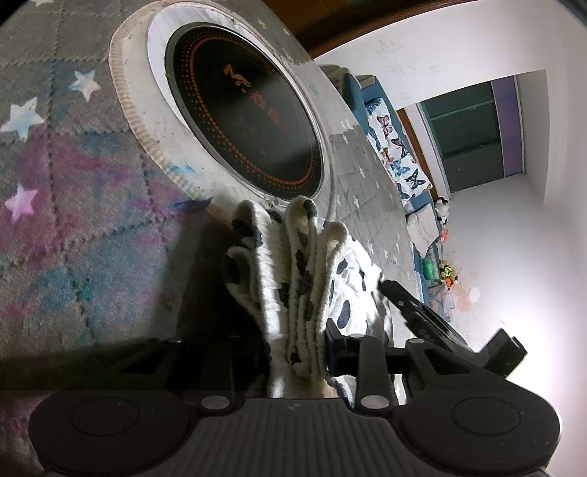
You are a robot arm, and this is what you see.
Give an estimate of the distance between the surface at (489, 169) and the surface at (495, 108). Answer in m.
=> 1.03 meters
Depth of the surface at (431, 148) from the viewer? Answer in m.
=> 2.75 meters
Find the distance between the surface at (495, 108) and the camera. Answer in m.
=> 2.25 meters
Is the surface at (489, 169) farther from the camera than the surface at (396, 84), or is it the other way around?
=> the surface at (489, 169)
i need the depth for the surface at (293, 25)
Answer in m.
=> 1.62 meters
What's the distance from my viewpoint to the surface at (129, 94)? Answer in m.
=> 0.12 meters
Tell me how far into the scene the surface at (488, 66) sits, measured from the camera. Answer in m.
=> 1.42 meters
